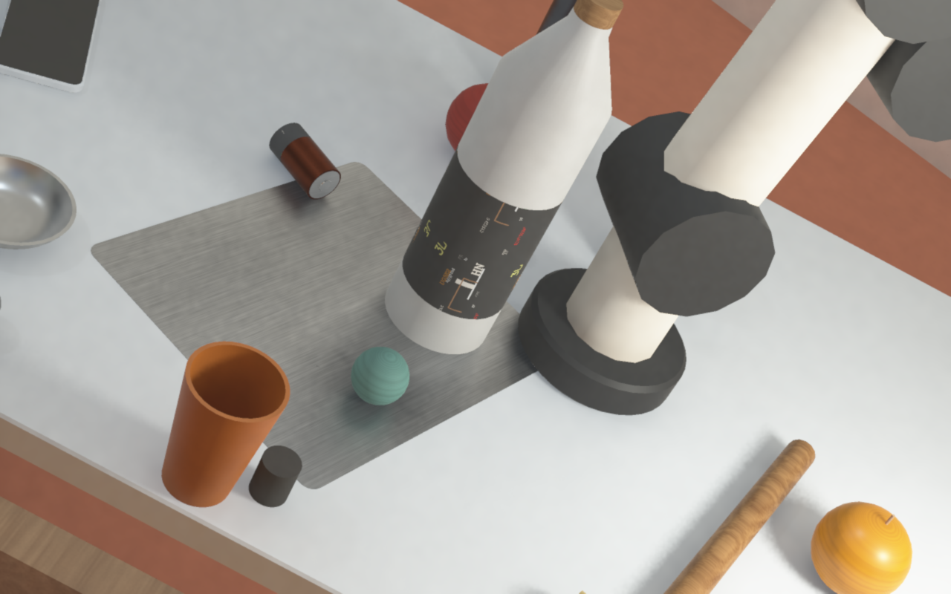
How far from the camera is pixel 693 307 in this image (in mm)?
1124

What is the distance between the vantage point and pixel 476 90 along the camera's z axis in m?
1.33

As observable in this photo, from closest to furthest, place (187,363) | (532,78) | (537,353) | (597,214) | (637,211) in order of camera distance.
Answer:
(187,363)
(532,78)
(637,211)
(537,353)
(597,214)

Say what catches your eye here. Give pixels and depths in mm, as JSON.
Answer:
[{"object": "cup", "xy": [213, 435], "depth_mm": 901}, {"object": "bottle", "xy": [506, 181], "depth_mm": 1049}]

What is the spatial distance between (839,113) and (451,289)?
2.36m

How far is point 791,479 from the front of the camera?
117.7 cm

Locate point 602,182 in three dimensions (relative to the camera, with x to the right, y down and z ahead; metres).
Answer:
(0.099, -0.090, 1.153)

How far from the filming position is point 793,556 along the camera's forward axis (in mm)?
1148

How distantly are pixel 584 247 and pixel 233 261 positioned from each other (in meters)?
0.35

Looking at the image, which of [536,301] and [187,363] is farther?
[536,301]

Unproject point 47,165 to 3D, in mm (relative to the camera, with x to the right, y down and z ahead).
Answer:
(-328, -101, 1135)

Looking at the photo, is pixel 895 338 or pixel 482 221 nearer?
pixel 482 221

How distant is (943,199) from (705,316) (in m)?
2.03

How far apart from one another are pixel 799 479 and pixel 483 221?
0.35 metres

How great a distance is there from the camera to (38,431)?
3.115ft

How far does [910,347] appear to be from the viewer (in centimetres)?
143.3

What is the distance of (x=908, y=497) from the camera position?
1.26m

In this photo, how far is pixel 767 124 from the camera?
3.397ft
